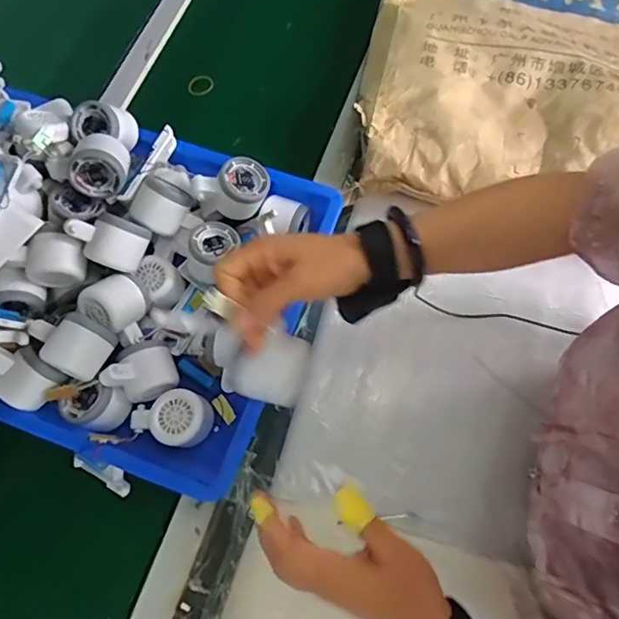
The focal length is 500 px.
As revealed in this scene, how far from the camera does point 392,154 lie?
590 millimetres

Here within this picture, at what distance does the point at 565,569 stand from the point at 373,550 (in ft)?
0.403

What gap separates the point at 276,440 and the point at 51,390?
241mm

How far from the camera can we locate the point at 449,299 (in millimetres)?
597

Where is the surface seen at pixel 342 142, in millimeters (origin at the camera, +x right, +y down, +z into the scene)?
(47, -235, 689)

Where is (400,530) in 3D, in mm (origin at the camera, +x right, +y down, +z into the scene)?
(98, 231, 540)

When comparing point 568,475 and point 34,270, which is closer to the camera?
point 568,475

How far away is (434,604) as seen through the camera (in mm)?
347

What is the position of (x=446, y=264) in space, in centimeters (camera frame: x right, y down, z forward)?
(11.7, -3.9, 41.8)

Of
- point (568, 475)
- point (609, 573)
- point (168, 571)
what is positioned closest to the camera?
point (609, 573)

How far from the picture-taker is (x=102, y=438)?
1.757 feet

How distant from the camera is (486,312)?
0.595 metres

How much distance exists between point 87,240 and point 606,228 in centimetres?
50.0

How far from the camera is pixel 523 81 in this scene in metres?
0.593

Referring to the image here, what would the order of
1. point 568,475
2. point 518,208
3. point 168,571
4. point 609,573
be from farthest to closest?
point 168,571
point 518,208
point 568,475
point 609,573

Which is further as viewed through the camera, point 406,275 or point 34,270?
point 34,270

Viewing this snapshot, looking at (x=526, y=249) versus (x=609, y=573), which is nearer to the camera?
(x=609, y=573)

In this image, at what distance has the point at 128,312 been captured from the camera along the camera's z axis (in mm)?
575

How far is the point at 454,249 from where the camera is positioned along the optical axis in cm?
41.1

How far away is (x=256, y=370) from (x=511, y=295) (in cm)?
35.5

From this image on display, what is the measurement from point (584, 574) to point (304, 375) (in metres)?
0.234

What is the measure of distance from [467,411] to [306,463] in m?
0.198

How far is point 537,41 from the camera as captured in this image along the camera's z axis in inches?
23.92
